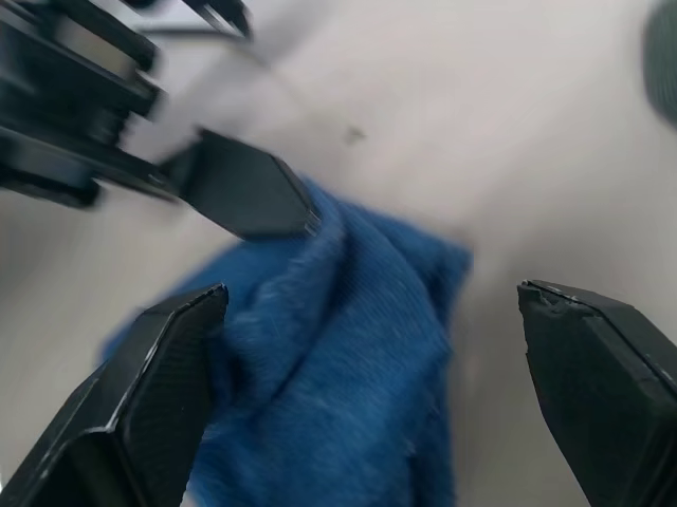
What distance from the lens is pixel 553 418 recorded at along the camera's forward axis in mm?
81

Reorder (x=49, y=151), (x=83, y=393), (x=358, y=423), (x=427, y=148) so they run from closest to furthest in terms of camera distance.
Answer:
1. (x=83, y=393)
2. (x=358, y=423)
3. (x=49, y=151)
4. (x=427, y=148)

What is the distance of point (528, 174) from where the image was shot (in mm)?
135

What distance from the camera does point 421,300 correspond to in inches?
3.97

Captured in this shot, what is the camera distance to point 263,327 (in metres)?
0.091

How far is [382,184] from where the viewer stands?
0.153m

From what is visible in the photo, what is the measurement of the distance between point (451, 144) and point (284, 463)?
11.7 centimetres

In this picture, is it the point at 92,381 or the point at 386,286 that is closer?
the point at 92,381

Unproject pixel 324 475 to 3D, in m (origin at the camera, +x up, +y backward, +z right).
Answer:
(-0.047, -0.087, -0.002)

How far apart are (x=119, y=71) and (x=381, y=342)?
4.62 inches

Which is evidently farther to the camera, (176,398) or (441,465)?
(441,465)

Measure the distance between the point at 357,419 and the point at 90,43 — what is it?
131mm

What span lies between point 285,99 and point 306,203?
95 mm

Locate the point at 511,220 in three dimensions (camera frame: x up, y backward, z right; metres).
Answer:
(0.010, -0.129, 0.055)

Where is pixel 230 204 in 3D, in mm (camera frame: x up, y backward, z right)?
(16, -139, -34)

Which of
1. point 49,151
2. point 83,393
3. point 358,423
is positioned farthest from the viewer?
point 49,151

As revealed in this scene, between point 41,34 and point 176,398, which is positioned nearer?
point 176,398

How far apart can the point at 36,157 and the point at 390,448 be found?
0.129 m

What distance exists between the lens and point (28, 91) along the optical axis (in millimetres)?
110

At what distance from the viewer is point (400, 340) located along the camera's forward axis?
95 millimetres

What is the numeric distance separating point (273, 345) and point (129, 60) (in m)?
0.107

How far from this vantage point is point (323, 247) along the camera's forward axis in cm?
10.8

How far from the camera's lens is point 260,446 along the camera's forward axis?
0.303 ft
